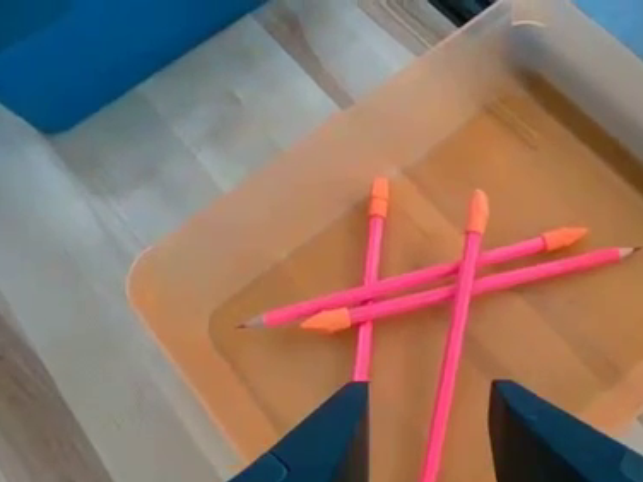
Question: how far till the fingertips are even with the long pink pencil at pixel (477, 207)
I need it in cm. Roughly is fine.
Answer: 22 cm.

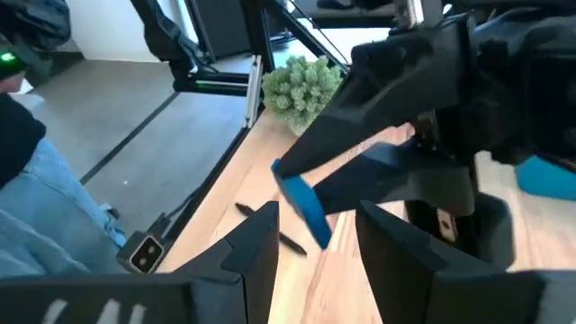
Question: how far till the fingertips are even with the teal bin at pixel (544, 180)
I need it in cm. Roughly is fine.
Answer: 27 cm.

